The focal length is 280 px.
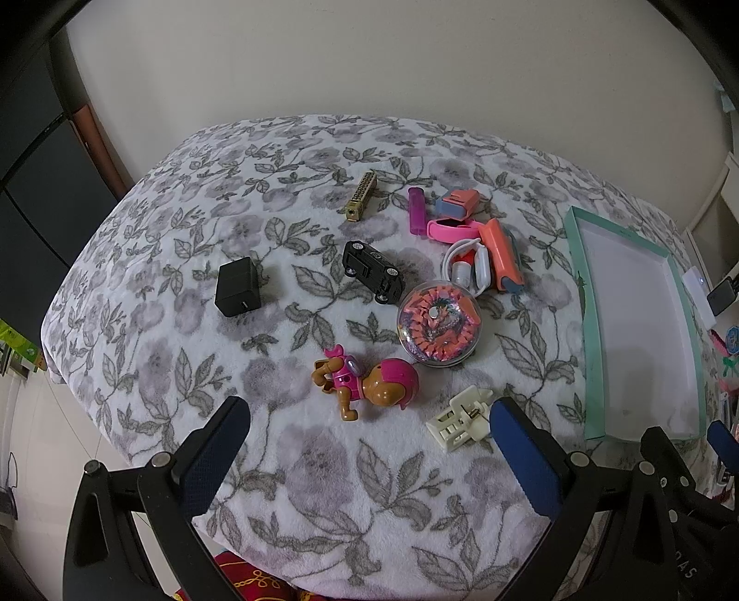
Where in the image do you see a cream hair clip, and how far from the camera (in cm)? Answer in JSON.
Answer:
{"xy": [457, 419], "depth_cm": 19.3}

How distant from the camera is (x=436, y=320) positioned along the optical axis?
8.67 inches

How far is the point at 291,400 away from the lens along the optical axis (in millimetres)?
223

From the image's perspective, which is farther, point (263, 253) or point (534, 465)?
point (263, 253)

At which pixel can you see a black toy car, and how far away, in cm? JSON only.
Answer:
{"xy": [372, 272], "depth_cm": 25.5}

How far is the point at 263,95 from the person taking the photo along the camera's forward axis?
1.611 feet

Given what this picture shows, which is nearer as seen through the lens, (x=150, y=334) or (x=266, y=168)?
(x=150, y=334)

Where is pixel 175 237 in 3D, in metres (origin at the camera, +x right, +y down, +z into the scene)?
(-0.283, -0.118, 0.335)

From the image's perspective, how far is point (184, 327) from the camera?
26.3 centimetres

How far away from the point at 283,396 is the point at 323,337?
2.47 inches

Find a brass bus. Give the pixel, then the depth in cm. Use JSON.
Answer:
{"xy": [363, 196], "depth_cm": 31.2}

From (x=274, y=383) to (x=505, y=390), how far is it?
19.8 cm

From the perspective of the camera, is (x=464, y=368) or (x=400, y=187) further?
(x=400, y=187)

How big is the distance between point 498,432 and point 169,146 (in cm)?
116.6

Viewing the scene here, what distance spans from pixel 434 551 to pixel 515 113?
2.102 ft

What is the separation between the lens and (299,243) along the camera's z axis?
0.306 meters

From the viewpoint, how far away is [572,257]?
27.5 cm

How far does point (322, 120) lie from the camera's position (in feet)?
1.560

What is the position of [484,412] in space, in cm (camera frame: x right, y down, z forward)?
(8.6, 6.9, 18.9)

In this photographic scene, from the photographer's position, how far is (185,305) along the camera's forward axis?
0.904ft

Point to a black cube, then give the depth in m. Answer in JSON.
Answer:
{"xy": [238, 286], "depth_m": 0.249}
